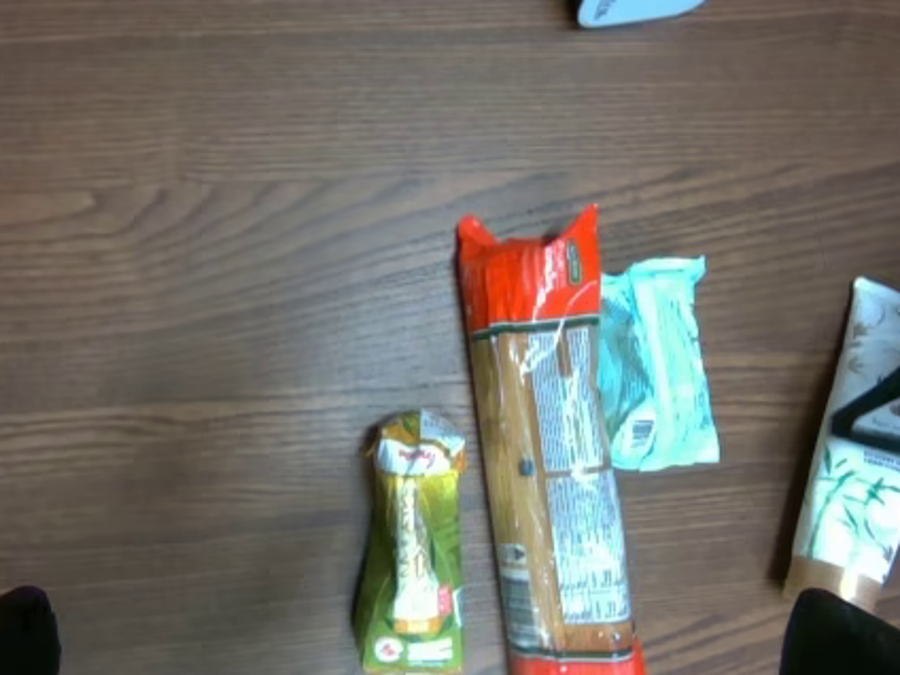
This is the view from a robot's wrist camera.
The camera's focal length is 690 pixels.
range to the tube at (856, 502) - 402 mm
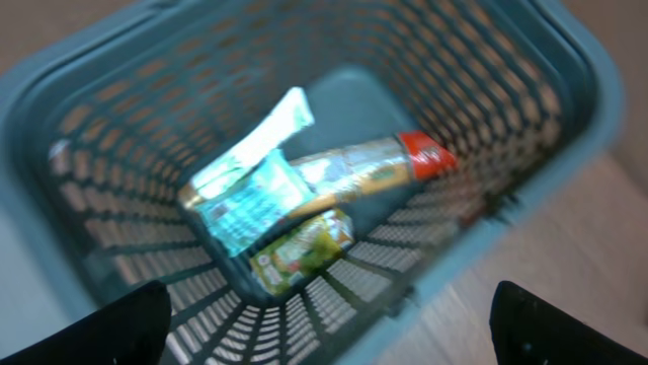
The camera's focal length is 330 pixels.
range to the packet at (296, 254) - 414 mm
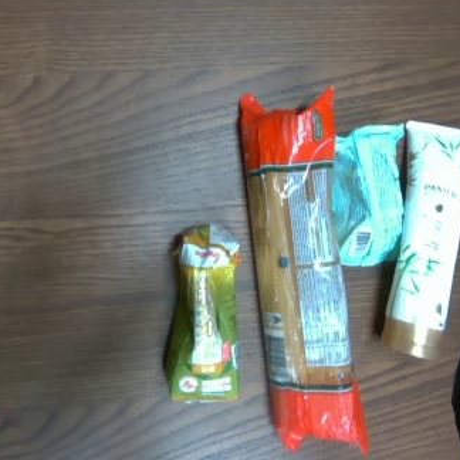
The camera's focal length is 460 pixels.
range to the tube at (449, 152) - 414 mm
